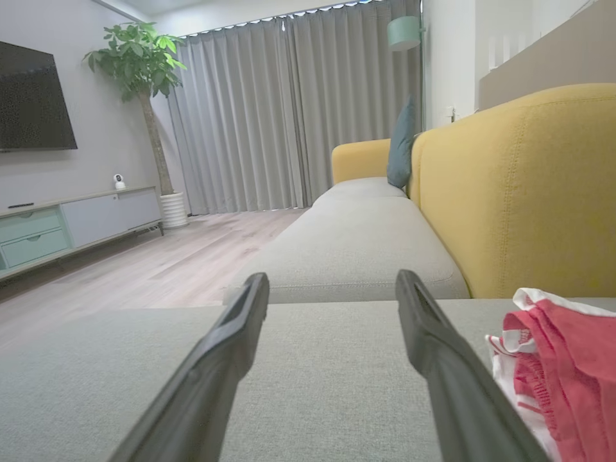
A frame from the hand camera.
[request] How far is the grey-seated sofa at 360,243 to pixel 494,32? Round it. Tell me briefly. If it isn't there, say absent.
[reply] The direct distance between the grey-seated sofa at 360,243 and pixel 494,32 works out to 148 cm.
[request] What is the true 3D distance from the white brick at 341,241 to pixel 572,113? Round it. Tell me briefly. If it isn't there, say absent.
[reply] absent
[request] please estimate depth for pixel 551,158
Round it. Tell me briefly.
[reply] The range from the camera to pixel 551,158 is 48 cm.
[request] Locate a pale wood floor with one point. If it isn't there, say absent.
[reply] 173,270
